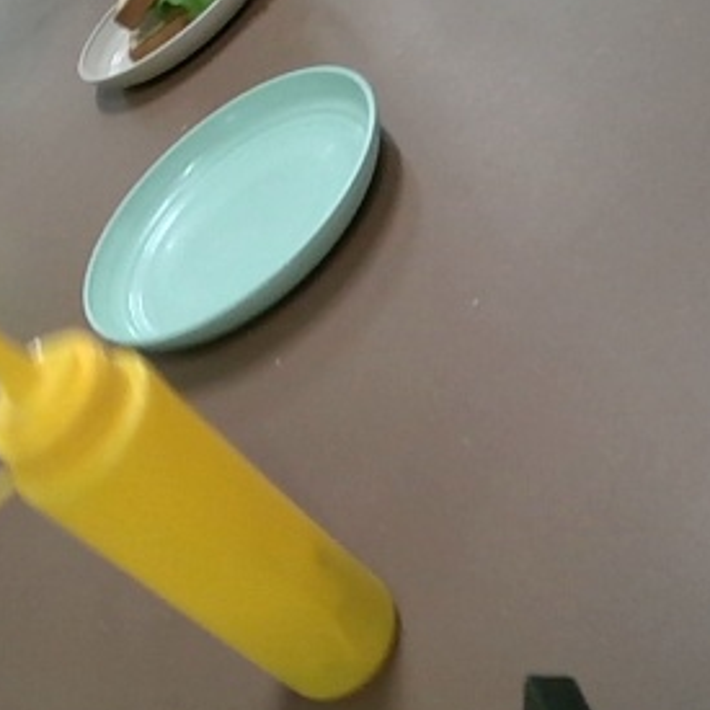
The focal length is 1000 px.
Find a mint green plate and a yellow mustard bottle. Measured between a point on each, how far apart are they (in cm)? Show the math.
Mint green plate: at (238, 213), depth: about 56.2 cm
Yellow mustard bottle: at (99, 445), depth: about 25.0 cm
Difference across the image: about 9.7 cm
Depth difference = 56.2 - 25.0 = 31.2 cm
Distance = sqrt(difference across the image^2 + depth difference^2) = sqrt(9.7^2 + 31.2^2) = 32.7 cm
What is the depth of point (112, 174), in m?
0.723
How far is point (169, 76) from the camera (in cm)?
78.5
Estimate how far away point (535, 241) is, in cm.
41.2
